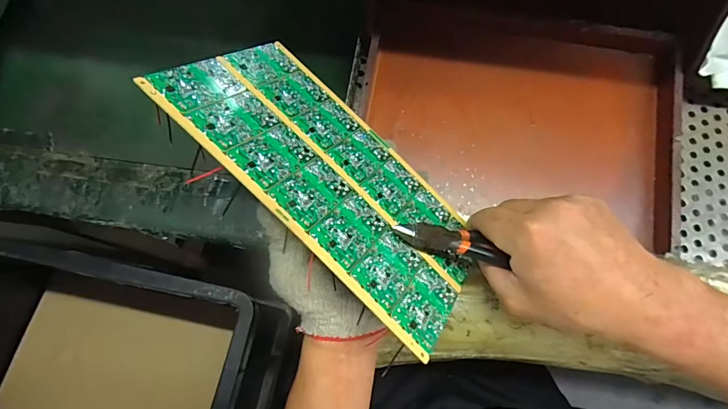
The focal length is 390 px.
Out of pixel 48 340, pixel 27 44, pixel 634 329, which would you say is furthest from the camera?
pixel 48 340

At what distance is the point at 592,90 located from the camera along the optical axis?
0.416 meters

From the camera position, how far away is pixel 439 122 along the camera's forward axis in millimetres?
425

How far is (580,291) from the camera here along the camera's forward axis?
9.95 inches

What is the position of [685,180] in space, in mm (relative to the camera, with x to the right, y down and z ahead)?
(347, -26, 424)

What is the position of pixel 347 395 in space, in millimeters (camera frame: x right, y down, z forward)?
(-13, 150, 308)

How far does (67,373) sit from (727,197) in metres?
0.921

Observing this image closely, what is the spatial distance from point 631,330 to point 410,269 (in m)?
0.144

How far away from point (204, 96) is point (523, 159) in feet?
1.033

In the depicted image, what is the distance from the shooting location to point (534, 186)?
0.412 meters

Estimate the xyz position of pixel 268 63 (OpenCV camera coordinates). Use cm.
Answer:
(-8.5, -12.5, 34.9)

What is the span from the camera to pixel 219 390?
41.2 centimetres

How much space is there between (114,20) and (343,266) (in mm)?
493

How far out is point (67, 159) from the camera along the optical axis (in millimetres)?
457

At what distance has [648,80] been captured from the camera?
1.424 feet

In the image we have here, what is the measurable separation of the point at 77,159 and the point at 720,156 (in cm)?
72.1

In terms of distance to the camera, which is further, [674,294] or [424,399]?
[424,399]

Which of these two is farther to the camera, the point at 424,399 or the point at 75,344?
the point at 75,344

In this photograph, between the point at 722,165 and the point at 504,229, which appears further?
the point at 722,165

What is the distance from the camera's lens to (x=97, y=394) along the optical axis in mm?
619

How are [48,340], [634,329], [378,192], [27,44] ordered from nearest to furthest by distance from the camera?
1. [634,329]
2. [378,192]
3. [27,44]
4. [48,340]

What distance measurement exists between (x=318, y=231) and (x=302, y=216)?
15 mm

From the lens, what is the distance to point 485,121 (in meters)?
0.421
